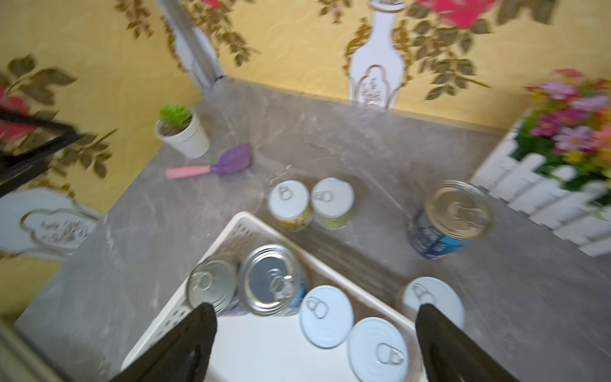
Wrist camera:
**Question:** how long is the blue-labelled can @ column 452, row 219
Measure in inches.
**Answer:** about 5.0 in

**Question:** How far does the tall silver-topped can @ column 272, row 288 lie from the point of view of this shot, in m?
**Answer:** about 0.284 m

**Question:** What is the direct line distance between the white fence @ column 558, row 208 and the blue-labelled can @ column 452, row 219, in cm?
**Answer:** about 20.2 cm

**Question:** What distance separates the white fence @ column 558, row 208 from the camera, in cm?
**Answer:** about 34.0 cm

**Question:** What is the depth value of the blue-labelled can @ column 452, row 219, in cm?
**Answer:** about 29.7 cm

